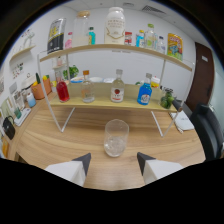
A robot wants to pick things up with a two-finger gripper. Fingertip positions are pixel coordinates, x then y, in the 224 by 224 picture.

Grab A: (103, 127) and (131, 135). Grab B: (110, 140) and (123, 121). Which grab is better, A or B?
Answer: A

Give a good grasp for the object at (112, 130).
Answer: [[102, 131], [131, 136]]

